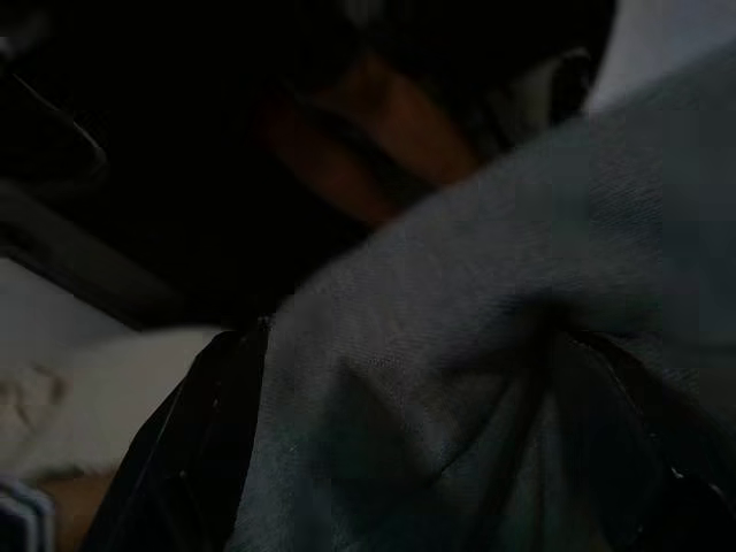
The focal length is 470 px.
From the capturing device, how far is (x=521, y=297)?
0.10m

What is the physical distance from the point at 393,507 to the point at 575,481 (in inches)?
1.64

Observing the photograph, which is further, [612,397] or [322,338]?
[322,338]

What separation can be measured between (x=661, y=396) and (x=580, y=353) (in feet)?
0.06

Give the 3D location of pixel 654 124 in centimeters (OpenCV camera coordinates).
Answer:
(6.4, -3.3, 10.4)

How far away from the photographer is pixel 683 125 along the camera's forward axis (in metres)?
0.10

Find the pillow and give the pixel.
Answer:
(482, 323)

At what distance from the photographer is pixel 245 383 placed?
0.09 m

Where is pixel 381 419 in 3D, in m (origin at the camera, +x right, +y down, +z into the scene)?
(0.003, 0.034, 0.108)

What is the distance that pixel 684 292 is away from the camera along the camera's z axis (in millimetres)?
99

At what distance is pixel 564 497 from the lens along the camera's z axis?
0.349ft

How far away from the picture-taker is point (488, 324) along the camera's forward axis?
99mm

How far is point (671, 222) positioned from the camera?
0.322 ft

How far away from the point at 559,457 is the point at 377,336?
4.9cm

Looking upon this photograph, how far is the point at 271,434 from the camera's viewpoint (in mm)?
116
